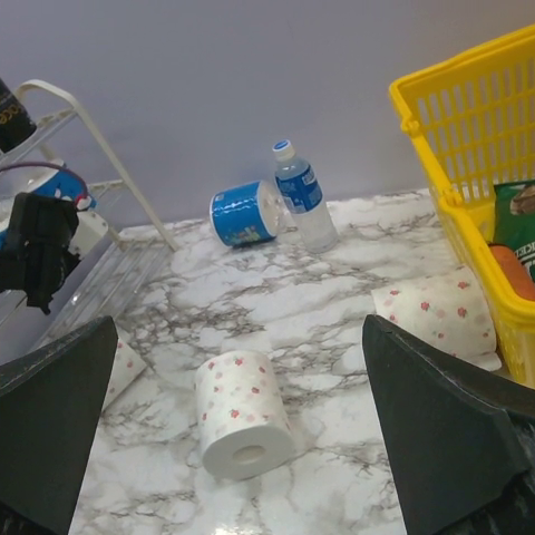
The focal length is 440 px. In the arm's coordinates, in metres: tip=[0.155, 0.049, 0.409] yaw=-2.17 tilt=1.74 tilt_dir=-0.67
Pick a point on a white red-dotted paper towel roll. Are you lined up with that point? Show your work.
White red-dotted paper towel roll: at (244, 428)
Spot straight below the gripper: below the picture
Gap right in the picture: about -0.129 m
Gap up in the picture: about 0.155 m
Picture right, in the arm's axes = (cos(yaw), sin(yaw)) = (cos(-2.17), sin(-2.17)) = (-0.564, -0.826)
Picture up, in the arm's axes = (-sin(yaw), cos(yaw)) = (0.826, -0.564)
Move = gap right * picture right + gap up * picture up = -0.129 * (-0.564, -0.826) + 0.155 * (0.826, -0.564) = (0.201, 0.019) m
New position = tip + move = (0.155, 0.049) + (0.201, 0.019) = (0.356, 0.068) m
Length of the move = sqrt(0.201^2 + 0.019^2) = 0.202 m
Lined up (within 0.02 m)? 0.202 >= 0.02, so no
